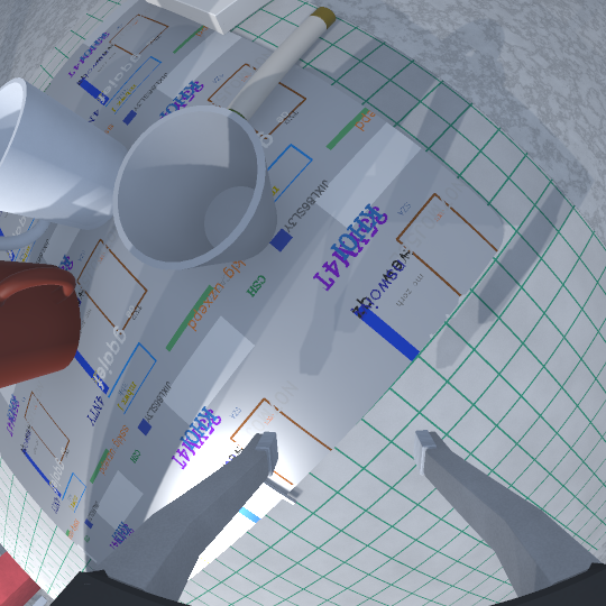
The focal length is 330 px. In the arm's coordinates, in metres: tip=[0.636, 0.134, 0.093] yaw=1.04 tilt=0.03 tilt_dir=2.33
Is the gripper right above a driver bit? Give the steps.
Driver bit: pixel (279, 493)
Where the gripper would land: (344, 417)
Gap right in the picture: about -0.044 m
Gap up in the picture: about -0.056 m
Picture right, in the arm's axes = (cos(yaw), sin(yaw)) = (cos(1.04), sin(1.04)) = (0.506, 0.862)
Picture up, in the arm's axes = (-sin(yaw), cos(yaw)) = (-0.862, 0.506)
Move = gap right * picture right + gap up * picture up = -0.044 * (0.506, 0.862) + (-0.056) * (-0.862, 0.506) = (0.026, -0.066) m
Goal = tip + move = (0.636, 0.134) + (0.026, -0.066) = (0.662, 0.068) m
Distance to move = sqrt(0.026^2 + (-0.066)^2) = 0.071 m
Lined up (within 0.02 m)? 0.071 >= 0.02, so no
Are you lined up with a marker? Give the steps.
Marker: pixel (281, 63)
Where the gripper would land: (344, 417)
Gap right in the picture: about -0.038 m
Gap up in the picture: about 0.222 m
Picture right, in the arm's axes = (cos(yaw), sin(yaw)) = (cos(1.04), sin(1.04)) = (0.506, 0.862)
Picture up, in the arm's axes = (-sin(yaw), cos(yaw)) = (-0.862, 0.506)
Move = gap right * picture right + gap up * picture up = -0.038 * (0.506, 0.862) + 0.222 * (-0.862, 0.506) = (-0.211, 0.080) m
Goal = tip + move = (0.636, 0.134) + (-0.211, 0.080) = (0.425, 0.214) m
Distance to move = sqrt((-0.211)^2 + 0.080^2) = 0.226 m
Lined up (within 0.02 m)? 0.226 >= 0.02, so no
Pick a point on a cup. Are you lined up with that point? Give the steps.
Cup: pixel (194, 191)
Where the gripper would land: (344, 417)
Gap right in the picture: about -0.082 m
Gap up in the picture: about 0.133 m
Picture right, in the arm's axes = (cos(yaw), sin(yaw)) = (cos(1.04), sin(1.04)) = (0.506, 0.862)
Picture up, in the arm's axes = (-sin(yaw), cos(yaw)) = (-0.862, 0.506)
Move = gap right * picture right + gap up * picture up = -0.082 * (0.506, 0.862) + 0.133 * (-0.862, 0.506) = (-0.156, -0.003) m
Goal = tip + move = (0.636, 0.134) + (-0.156, -0.003) = (0.480, 0.131) m
Distance to move = sqrt((-0.156)^2 + (-0.003)^2) = 0.156 m
Lined up (within 0.02 m)? 0.156 >= 0.02, so no
